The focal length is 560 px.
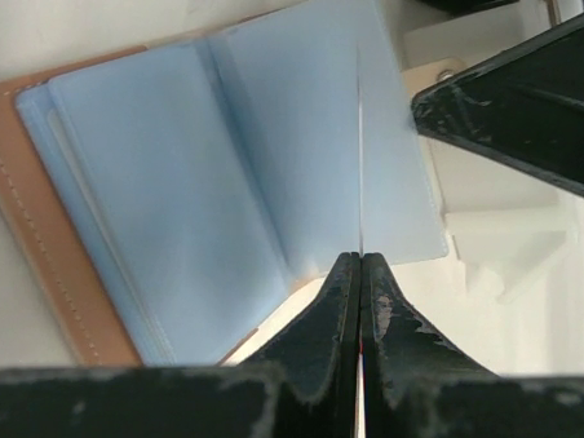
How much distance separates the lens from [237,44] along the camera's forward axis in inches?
7.32

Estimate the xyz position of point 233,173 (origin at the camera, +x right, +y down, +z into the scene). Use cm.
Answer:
(-1.9, -1.5, 18.8)

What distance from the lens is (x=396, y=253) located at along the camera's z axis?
191 millimetres

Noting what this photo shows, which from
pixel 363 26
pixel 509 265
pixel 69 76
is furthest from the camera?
pixel 509 265

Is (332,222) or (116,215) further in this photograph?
(332,222)

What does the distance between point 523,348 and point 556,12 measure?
0.288 metres

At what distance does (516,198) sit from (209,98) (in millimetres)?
195

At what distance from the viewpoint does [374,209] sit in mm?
189

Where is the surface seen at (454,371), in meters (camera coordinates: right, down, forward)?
(0.022, 0.020, 0.073)

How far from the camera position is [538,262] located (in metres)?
0.310

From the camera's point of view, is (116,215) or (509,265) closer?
(116,215)

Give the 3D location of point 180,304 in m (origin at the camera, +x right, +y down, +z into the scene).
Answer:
(-0.032, 0.025, 0.172)

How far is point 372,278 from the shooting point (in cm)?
11.9

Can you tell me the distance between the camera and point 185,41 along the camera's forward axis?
0.606 feet

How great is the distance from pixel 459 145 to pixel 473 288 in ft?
0.730

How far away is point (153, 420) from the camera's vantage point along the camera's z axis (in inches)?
1.30

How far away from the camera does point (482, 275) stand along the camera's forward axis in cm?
38.3

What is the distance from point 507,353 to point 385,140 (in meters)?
0.296

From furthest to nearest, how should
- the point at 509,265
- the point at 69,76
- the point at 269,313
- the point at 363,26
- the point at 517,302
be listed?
the point at 517,302 > the point at 509,265 > the point at 269,313 > the point at 363,26 > the point at 69,76

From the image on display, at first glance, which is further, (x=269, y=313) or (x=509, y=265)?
(x=509, y=265)

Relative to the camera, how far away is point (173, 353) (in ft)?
0.557

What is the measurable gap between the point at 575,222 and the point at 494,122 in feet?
0.518

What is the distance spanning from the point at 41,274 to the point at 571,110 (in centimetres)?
15.3
